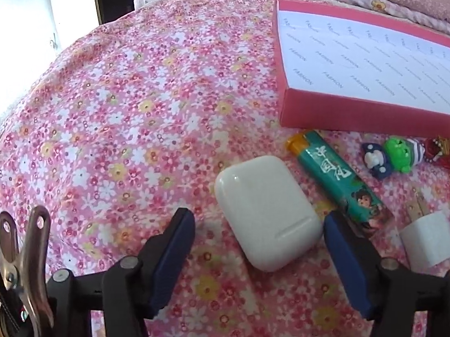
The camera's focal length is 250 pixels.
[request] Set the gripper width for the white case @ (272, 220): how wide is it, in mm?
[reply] roughly 37 mm
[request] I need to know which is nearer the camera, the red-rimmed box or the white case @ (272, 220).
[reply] the white case
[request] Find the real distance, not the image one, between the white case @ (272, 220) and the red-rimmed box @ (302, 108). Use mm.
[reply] roughly 76 mm
